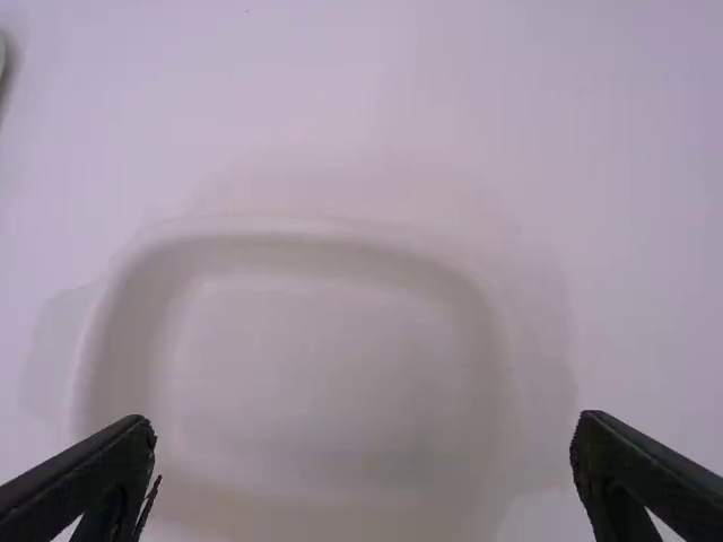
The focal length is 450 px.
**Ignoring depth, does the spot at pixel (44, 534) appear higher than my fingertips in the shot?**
No.

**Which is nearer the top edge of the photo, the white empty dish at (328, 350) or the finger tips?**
The white empty dish at (328, 350) is closer to the top edge than the finger tips.

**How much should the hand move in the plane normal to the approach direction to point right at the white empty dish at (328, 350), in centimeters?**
You'd move 2 cm left and 6 cm down.

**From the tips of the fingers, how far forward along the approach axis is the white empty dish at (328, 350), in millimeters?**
117 mm in the pointing direction.

